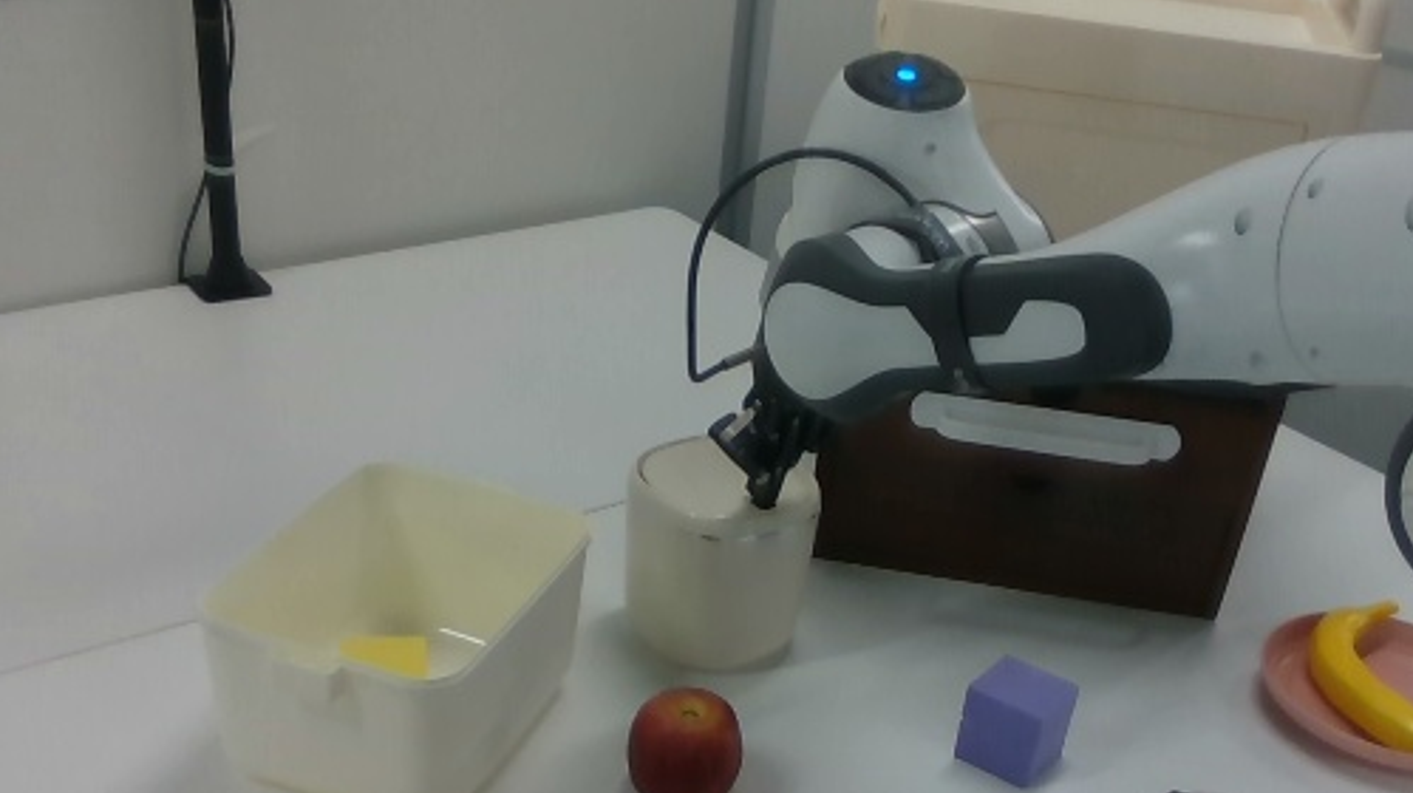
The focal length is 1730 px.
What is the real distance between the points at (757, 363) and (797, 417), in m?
0.05
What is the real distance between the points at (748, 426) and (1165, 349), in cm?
40.0
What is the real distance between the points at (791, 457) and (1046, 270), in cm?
41.4
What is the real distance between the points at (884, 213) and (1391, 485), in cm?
39.1
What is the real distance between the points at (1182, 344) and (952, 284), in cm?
11.9
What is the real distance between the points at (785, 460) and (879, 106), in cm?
31.6
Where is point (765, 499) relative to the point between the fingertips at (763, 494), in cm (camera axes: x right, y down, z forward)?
0.2, 0.5, -1.4
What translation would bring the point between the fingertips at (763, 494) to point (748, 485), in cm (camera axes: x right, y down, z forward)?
-1.1, -0.5, -1.6
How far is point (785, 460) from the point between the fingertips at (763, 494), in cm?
4.4
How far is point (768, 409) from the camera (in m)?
1.14
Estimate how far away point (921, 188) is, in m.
0.97
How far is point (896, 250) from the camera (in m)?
0.92
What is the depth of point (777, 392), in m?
1.12
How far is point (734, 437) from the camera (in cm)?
115.2
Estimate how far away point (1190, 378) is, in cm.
81.1
